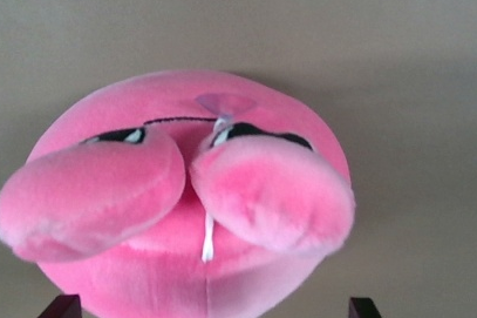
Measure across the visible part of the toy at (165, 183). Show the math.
Real size ≈ 14.2 cm
Edges: (69, 108), (297, 286)
Apparent size = √((297 − 69)² + (286 − 108)²) = 289 px
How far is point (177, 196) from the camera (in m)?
0.148
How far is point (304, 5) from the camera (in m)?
0.305
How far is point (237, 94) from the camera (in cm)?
22.4
